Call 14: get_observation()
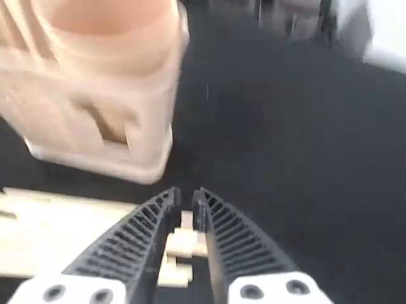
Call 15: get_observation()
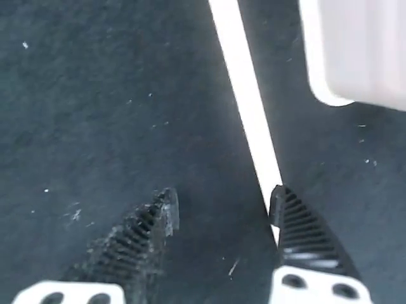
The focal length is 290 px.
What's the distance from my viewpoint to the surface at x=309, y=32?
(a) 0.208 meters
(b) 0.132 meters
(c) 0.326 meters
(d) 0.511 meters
b
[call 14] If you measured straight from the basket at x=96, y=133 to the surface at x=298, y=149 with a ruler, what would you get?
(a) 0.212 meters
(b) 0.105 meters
a
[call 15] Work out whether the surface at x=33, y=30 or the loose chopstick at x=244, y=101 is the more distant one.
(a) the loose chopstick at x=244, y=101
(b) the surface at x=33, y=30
a
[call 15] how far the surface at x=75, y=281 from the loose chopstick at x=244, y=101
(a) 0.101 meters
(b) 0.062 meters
a
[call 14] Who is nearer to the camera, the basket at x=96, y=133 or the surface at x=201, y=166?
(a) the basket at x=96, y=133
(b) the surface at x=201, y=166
a
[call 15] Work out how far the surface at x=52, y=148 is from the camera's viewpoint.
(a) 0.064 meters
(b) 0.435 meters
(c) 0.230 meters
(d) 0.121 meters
d
